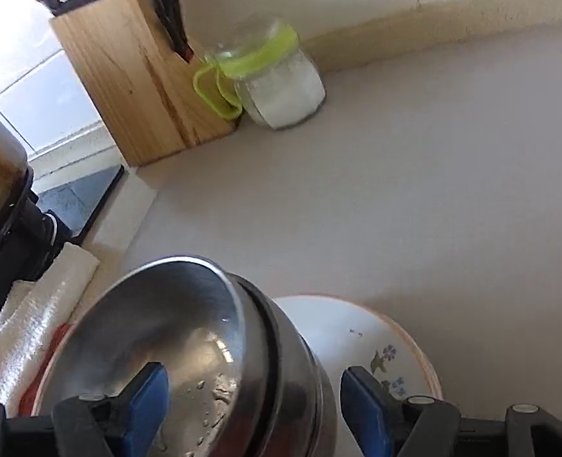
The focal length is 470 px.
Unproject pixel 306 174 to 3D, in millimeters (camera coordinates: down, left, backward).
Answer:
(-46, -22, -409)

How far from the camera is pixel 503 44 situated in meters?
0.414

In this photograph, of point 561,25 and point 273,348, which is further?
point 561,25

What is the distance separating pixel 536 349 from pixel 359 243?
5.57 inches

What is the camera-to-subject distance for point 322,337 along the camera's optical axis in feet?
0.811

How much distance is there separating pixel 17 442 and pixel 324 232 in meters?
0.285

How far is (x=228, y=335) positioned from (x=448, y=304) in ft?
0.459

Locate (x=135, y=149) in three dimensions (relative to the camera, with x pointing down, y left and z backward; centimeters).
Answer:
(-9.9, 17.7, -56.8)

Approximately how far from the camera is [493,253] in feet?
0.869

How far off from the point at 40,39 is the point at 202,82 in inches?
12.26

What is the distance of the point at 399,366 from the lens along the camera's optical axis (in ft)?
0.690

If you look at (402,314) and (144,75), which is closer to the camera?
(402,314)

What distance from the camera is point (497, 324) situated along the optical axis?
233 millimetres

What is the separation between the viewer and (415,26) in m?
0.460

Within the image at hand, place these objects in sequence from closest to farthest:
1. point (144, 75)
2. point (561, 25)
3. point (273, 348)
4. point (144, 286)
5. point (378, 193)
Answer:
point (273, 348) → point (144, 286) → point (378, 193) → point (561, 25) → point (144, 75)

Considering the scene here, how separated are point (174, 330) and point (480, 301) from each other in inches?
6.54

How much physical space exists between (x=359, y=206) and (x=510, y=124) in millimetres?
137

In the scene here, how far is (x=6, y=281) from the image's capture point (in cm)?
49.0

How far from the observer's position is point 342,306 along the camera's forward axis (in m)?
0.251

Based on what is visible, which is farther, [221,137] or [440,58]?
[221,137]

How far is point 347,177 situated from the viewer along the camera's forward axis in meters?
0.379

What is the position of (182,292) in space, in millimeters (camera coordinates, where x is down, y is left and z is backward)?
(24, 37, -176)

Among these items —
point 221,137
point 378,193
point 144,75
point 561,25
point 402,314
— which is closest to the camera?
point 402,314
